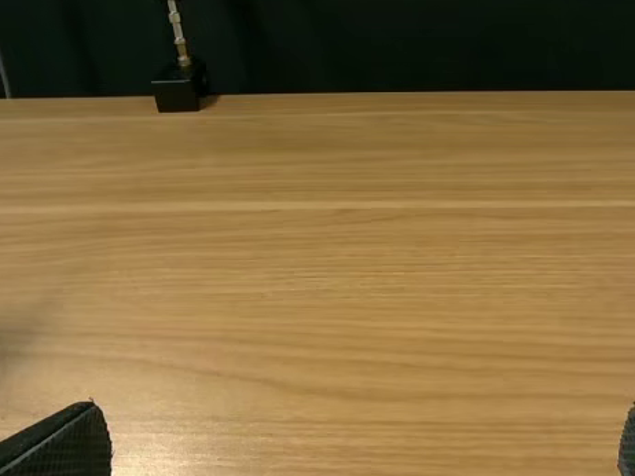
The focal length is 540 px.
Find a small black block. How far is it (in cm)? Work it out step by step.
Pixel: (180, 87)
Opposite edges: (152, 90), (207, 82)
Size in pixels = sqrt((207 - 152)**2 + (90 - 82)**2) = 56 px
Physical size ~ 6.2 cm
Distance = focal length * physical size / size in pixels = 540 * 6.2 / 56 = 59.8 cm
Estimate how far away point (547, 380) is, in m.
0.28
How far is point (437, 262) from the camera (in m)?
0.36
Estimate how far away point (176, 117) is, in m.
0.57
